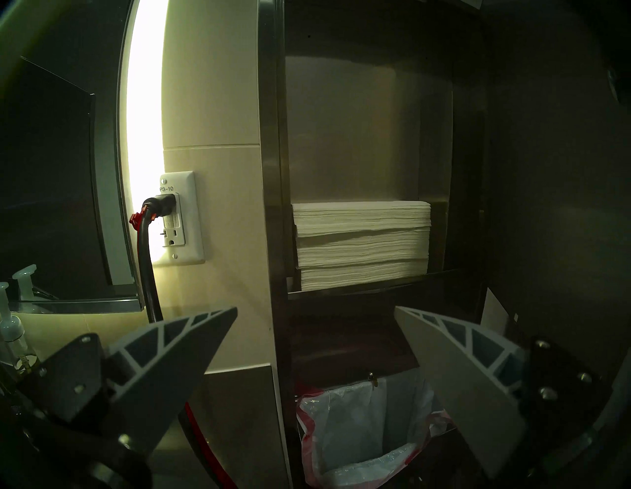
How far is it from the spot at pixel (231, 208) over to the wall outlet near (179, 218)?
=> 0.069 m
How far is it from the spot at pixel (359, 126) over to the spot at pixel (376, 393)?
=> 0.589 m
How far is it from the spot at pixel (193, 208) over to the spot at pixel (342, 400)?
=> 0.514 m
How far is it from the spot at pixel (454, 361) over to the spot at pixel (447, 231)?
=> 0.399 m
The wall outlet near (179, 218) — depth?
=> 0.294 m
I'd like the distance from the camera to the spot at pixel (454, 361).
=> 0.071 m
